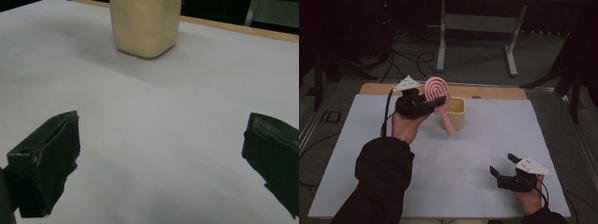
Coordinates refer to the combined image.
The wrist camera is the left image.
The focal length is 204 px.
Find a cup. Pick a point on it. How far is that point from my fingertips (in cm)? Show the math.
Where the fingertips would meet: at (156, 123), depth ≈ 11.2 cm
Cup: at (146, 24), depth ≈ 25.9 cm
Ahead = object depth - fingertip depth = 25.9 - 11.2 = 14.7 cm
Right of the fingertips ≈ -0.2 cm
Down from the fingertips ≈ -11.8 cm
Total distance = √(ahead² + right² + down²) = √(14.7² + (-0.2)² + (-11.8)²) = 18.9 cm
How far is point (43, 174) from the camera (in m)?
0.065
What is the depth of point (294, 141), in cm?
6.5
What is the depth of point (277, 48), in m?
0.316
